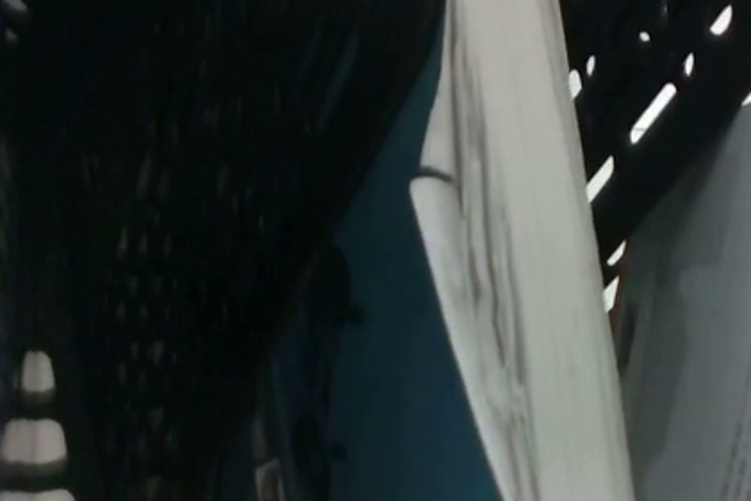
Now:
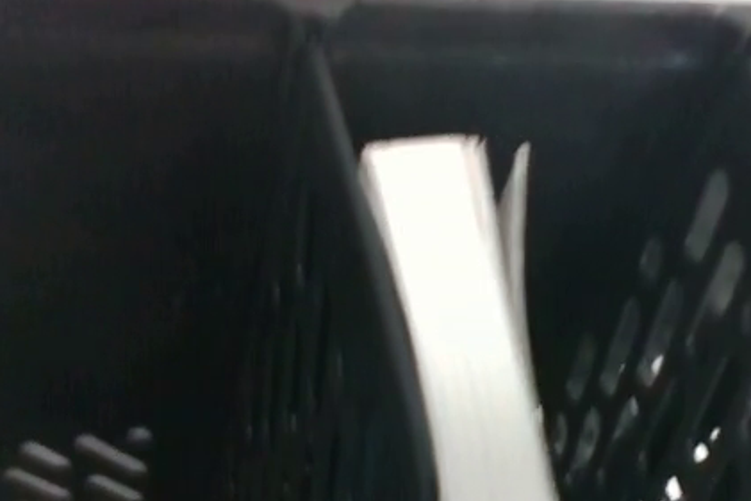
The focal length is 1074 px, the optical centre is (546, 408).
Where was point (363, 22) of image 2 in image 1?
out of view
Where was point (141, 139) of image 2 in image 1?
out of view
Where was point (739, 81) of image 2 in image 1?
out of view
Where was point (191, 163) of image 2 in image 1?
out of view
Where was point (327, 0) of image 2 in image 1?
out of view
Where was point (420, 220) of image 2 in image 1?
out of view
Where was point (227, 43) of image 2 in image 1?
out of view
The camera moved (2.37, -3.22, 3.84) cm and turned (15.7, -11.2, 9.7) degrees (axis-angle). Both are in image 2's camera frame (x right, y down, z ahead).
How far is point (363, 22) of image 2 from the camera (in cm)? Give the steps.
Same point in image 1: out of view, so can't triangulate
Depth by eye ≈ 16.7 cm
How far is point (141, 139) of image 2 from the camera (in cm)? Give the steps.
Same point in image 1: out of view, so can't triangulate
Depth by eye ≈ 17.5 cm
